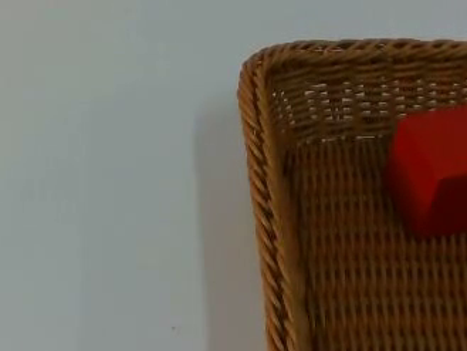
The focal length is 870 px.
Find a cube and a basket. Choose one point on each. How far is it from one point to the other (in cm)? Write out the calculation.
Cube: pixel (452, 168), depth ≈ 45.1 cm
Basket: pixel (264, 240), depth ≈ 42.9 cm
Gap in the image plane ≈ 10.6 cm
Depth gap = 45.1 - 42.9 = 2.2 cm
Distance = √(gap in the image plane² + depth gap²) = √(10.6² + 2.2²) = 10.8 cm
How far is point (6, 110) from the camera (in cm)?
57.9
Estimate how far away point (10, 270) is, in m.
0.493
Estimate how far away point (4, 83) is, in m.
0.596
